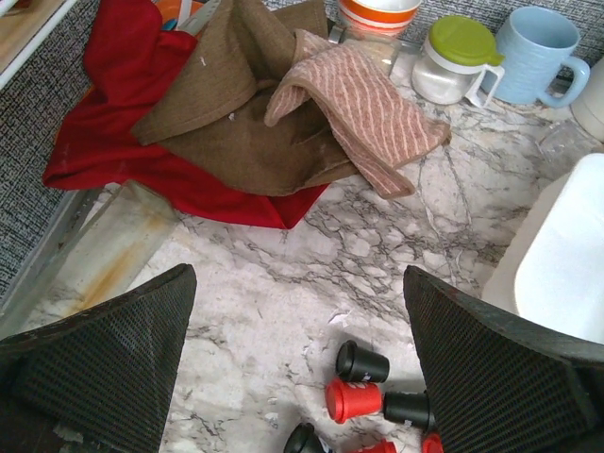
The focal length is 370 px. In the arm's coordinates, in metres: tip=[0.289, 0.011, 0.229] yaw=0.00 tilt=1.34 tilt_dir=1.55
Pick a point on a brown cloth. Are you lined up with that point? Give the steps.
Brown cloth: at (382, 131)
Where the gripper would land if lowered vertically: (270, 351)
Gap right in the image ≈ 0.115 m
Gap up in the image ≈ 0.231 m
Image right, in the arm's axes = (cos(yaw), sin(yaw)) = (cos(0.00), sin(0.00)) = (1.000, 0.000)
Image up, in the arm's axes = (-sin(yaw), cos(yaw)) = (0.000, 1.000)
Move = gap right · image right + gap up · image up = 0.115 · (1.000, 0.000) + 0.231 · (0.000, 1.000) = (0.115, 0.231) m
Target = tip + move = (0.289, 0.011) + (0.115, 0.231) = (0.404, 0.242) m
Distance to move = √(0.115² + 0.231²) = 0.258 m
Lined up (within 0.02 m)? 0.258 ≥ 0.02, so no
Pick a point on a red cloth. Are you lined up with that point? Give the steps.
Red cloth: at (133, 60)
Where the gripper would land if lowered vertically: (270, 351)
Gap right in the image ≈ -0.176 m
Gap up in the image ≈ 0.318 m
Image right, in the arm's axes = (cos(yaw), sin(yaw)) = (cos(0.00), sin(0.00)) = (1.000, 0.000)
Image up, in the arm's axes = (-sin(yaw), cos(yaw)) = (0.000, 1.000)
Move = gap right · image right + gap up · image up = -0.176 · (1.000, 0.000) + 0.318 · (0.000, 1.000) = (-0.176, 0.318) m
Target = tip + move = (0.289, 0.011) + (-0.176, 0.318) = (0.113, 0.329) m
Distance to move = √((-0.176)² + 0.318²) = 0.363 m
Lined up (within 0.02 m)? 0.363 ≥ 0.02, so no
